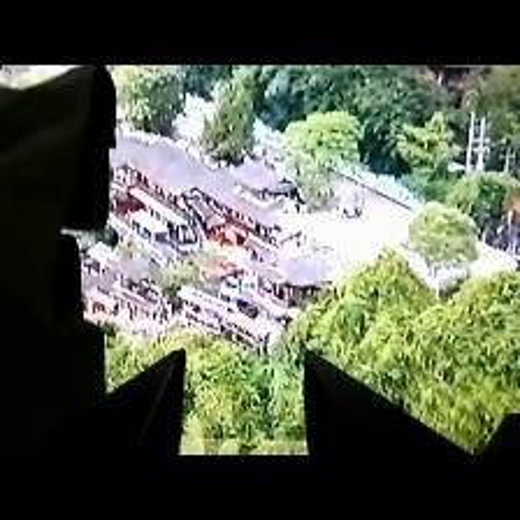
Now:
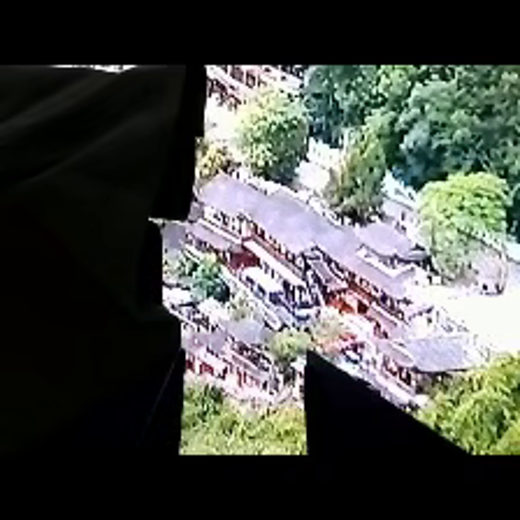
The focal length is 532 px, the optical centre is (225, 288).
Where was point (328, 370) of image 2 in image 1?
on the gripper
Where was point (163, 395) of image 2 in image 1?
on the gripper
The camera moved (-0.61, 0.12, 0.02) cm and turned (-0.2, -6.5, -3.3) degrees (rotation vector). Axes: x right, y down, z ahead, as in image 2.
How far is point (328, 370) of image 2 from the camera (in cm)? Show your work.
Match in image 1: it moves with the camera, so can't triangulate
Depth by eye ≈ 14.9 cm
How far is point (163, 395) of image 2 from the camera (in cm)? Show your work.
Match in image 1: it moves with the camera, so can't triangulate
Depth by eye ≈ 13.2 cm
